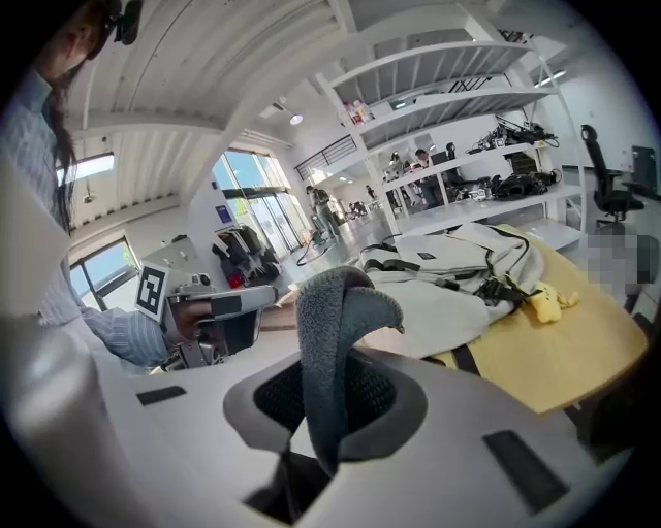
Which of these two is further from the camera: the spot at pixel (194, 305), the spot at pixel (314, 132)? the spot at pixel (314, 132)
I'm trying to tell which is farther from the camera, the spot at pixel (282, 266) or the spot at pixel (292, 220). the spot at pixel (292, 220)
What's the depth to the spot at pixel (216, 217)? 301 centimeters
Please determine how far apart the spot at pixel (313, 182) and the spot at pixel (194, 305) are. 769 centimeters
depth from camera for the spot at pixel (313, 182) 667 centimeters
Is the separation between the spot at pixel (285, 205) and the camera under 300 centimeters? no
